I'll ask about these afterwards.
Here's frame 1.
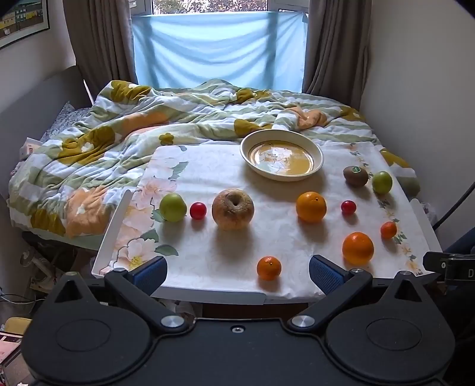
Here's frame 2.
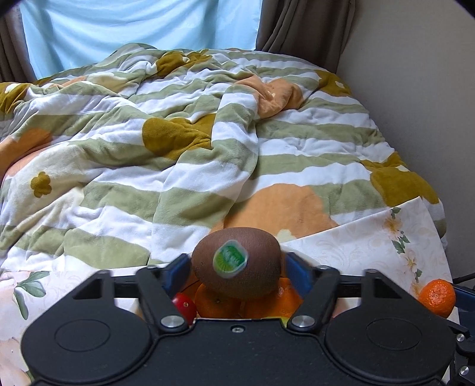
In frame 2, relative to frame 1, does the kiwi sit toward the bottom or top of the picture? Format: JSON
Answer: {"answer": "bottom"}
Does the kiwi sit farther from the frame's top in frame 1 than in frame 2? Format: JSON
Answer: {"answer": "no"}
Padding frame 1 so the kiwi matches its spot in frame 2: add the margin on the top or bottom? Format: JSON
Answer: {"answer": "top"}
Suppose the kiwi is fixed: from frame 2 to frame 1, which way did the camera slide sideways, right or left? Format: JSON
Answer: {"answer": "left"}
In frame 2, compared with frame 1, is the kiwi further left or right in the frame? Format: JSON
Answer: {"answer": "left"}
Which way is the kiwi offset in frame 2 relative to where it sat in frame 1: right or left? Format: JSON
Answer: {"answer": "left"}
